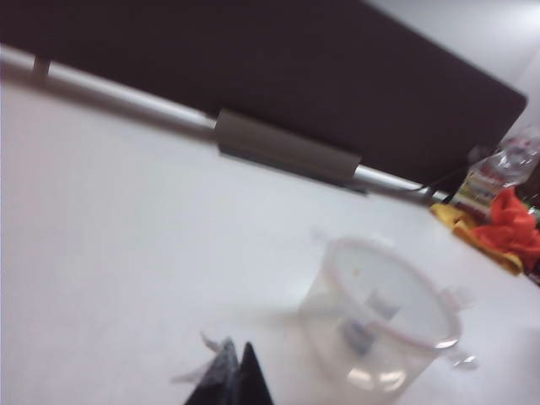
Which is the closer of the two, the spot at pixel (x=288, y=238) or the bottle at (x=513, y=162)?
The spot at pixel (x=288, y=238)

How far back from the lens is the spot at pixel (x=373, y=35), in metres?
~0.741 m

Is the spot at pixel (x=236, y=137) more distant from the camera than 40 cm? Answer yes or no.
Yes

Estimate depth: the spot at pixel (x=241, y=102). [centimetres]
~75.2 cm

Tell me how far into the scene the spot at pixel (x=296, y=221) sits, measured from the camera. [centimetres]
~61.4 cm

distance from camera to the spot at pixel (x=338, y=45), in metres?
~0.735 m

